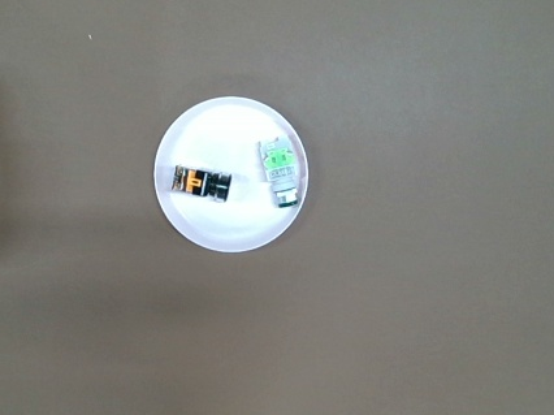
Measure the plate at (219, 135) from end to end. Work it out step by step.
Actual span ≈ 18.3 cm
Opposite edges: (230, 98), (230, 251)
Apparent span = 251 - 98 = 153 px
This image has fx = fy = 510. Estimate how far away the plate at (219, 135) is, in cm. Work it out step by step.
Depth = focal length · actual span / apparent span = 510 · 18.3 / 153 = 61.0 cm
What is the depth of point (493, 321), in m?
0.635
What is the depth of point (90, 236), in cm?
64.1
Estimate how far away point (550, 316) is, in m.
0.630
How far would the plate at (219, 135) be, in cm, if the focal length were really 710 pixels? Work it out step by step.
Depth = focal length · actual span / apparent span = 710 · 18.3 / 153 = 84.9 cm
